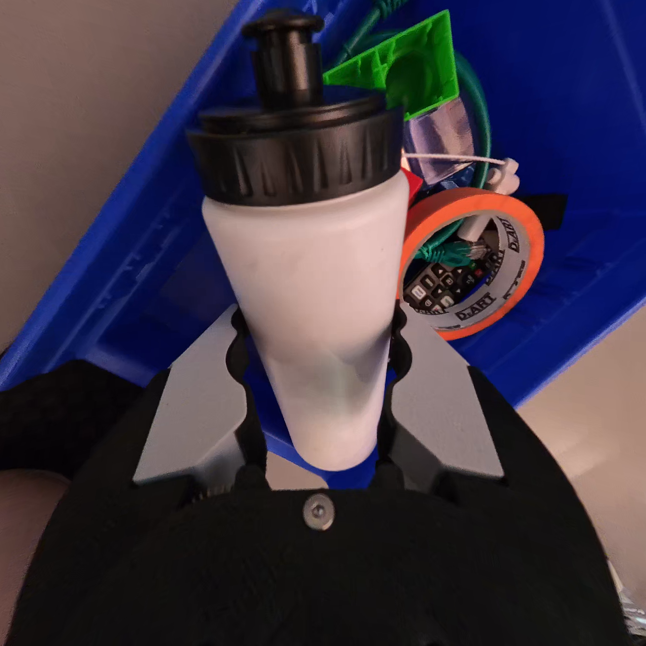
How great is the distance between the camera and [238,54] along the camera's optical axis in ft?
0.268

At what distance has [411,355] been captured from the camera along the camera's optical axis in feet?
0.307

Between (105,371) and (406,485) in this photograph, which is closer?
(406,485)

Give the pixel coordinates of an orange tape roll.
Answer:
(524, 227)

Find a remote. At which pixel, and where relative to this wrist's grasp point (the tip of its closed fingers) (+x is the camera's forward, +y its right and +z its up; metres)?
[440, 283], offset (0.053, 0.091, 0.017)

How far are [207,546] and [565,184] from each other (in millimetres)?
260

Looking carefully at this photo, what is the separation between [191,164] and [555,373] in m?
0.206

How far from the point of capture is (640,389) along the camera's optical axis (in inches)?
14.51

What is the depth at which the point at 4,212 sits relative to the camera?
16.4cm

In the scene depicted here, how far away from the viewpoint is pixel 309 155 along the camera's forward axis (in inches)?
2.60

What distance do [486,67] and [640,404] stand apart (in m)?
0.498

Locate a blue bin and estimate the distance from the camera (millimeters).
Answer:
(140, 262), 129 millimeters

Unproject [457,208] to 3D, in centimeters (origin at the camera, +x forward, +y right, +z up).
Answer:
(14.2, 7.0, 6.0)

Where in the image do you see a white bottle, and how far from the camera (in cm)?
(307, 279), 8.4 cm

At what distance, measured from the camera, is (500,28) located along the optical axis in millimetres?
138

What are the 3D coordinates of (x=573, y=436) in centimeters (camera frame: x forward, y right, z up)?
(38.8, 35.8, -16.2)

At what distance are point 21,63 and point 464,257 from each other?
0.272 metres

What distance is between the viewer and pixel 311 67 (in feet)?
0.236

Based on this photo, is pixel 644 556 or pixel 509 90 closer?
pixel 509 90

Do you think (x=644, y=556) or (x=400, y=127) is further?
(x=644, y=556)

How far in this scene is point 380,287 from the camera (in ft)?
0.318
